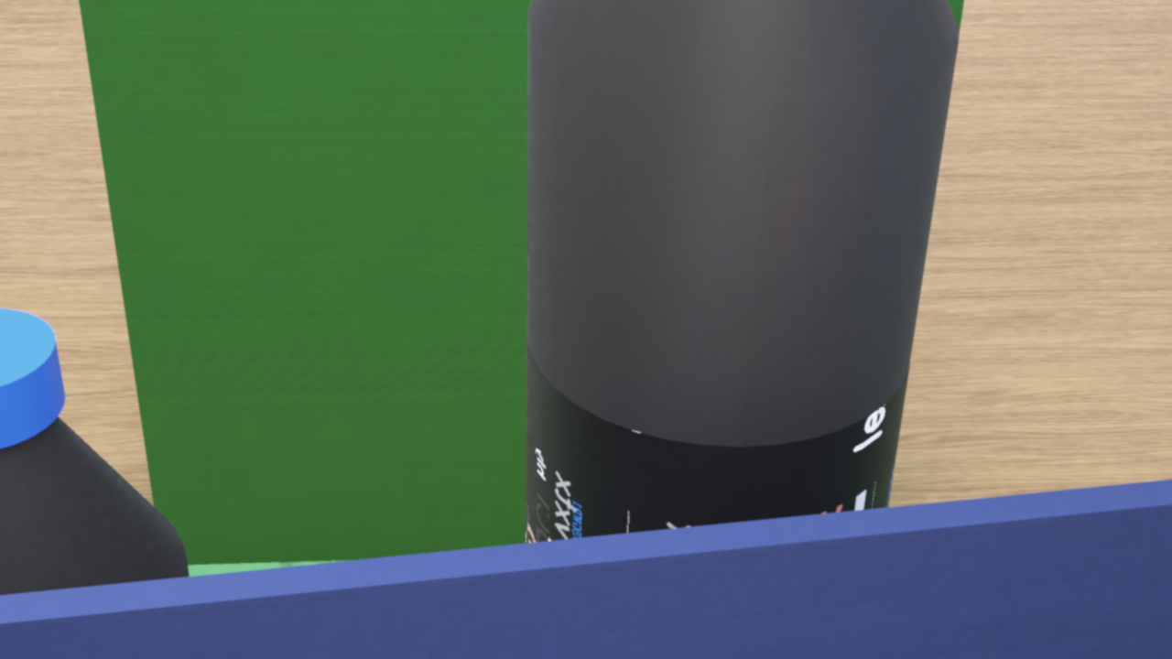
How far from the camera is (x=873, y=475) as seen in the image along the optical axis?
361 millimetres

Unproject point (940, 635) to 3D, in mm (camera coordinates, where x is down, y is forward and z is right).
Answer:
(58, 306, 67)

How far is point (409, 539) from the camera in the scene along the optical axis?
169.2 cm

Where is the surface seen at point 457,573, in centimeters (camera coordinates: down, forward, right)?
(4.2, 27.8, -2.2)

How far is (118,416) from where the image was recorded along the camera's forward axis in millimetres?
1947

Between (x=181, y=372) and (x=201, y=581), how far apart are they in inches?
52.34

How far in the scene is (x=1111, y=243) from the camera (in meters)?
2.377

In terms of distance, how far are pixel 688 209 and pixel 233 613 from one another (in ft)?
0.368

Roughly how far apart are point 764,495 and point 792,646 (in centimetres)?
5.0

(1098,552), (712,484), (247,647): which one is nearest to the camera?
(247,647)

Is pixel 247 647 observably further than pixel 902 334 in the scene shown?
No

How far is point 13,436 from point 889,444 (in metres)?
0.185

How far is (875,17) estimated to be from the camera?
30.1 centimetres

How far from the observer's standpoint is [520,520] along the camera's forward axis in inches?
66.52

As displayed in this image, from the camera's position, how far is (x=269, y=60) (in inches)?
55.28

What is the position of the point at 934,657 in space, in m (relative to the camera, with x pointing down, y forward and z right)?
(0.062, 0.309, 0.066)

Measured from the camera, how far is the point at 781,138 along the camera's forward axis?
30.1 centimetres

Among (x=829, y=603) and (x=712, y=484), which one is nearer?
(x=829, y=603)

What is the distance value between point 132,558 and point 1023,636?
174 mm

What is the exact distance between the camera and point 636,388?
335 millimetres

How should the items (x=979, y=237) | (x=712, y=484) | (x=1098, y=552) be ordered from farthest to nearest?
(x=979, y=237) → (x=712, y=484) → (x=1098, y=552)

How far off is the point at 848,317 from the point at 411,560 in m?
0.104
